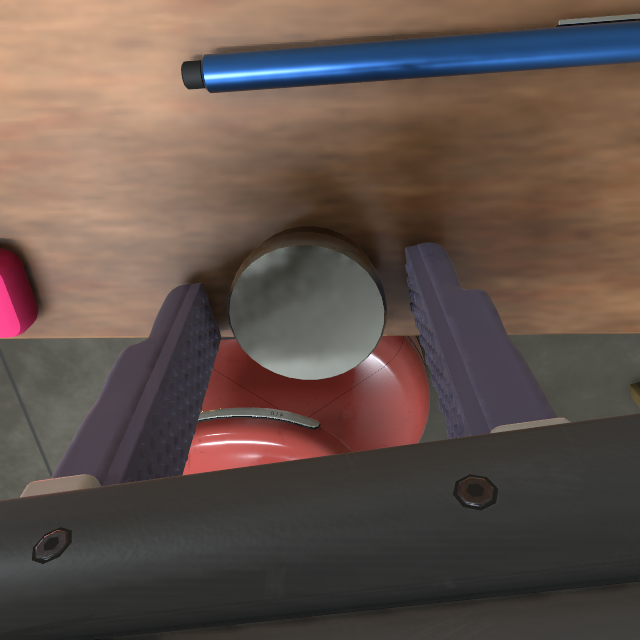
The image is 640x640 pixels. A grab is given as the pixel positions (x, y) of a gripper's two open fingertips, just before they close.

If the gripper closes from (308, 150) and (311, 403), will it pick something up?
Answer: Yes

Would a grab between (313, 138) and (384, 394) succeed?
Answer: Yes

